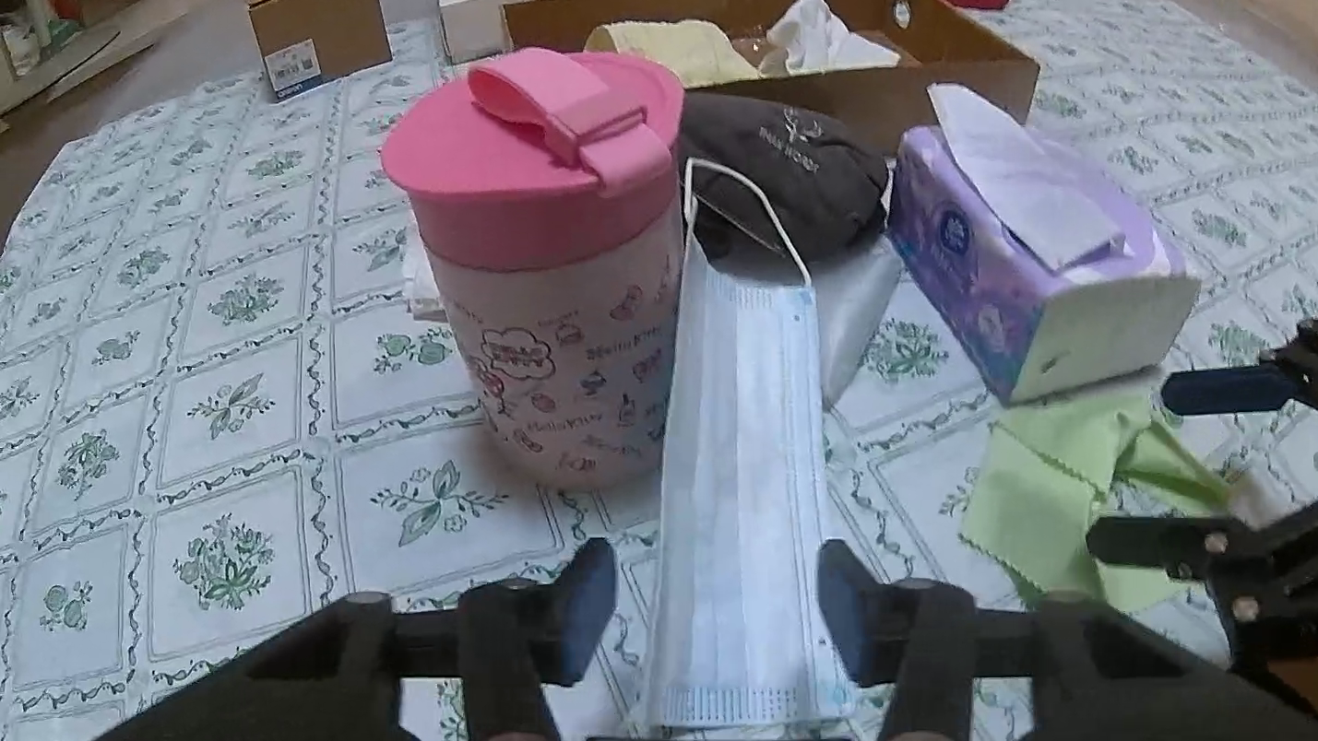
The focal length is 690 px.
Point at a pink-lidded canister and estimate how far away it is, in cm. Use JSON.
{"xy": [535, 170], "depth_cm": 16.3}
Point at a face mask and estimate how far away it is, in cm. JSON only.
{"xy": [740, 641], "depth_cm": 21.0}
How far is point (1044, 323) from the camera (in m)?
0.245
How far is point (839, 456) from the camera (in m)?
0.267
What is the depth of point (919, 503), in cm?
25.3
